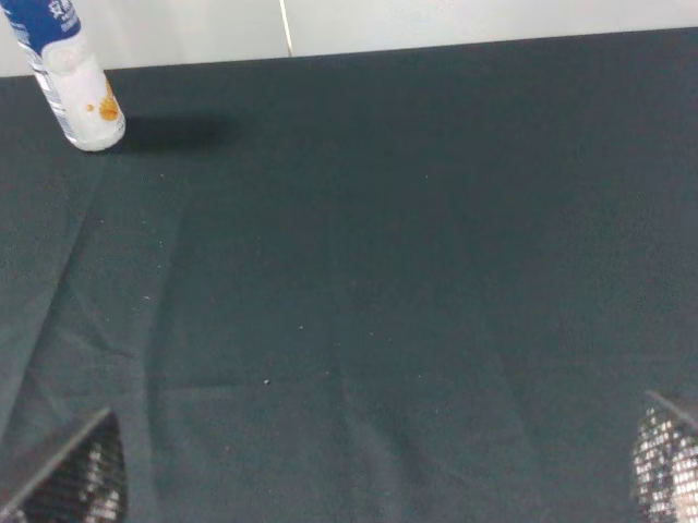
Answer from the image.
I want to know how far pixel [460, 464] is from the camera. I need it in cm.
The camera is 37.5 cm from pixel [460, 464].
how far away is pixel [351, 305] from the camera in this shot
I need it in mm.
Depth: 450 mm.
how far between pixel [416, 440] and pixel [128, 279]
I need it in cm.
~23.8 cm
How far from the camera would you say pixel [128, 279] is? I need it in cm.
Close to 48.0 cm.
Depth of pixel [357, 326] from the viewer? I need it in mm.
439 mm or so.
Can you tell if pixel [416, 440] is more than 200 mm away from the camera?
yes
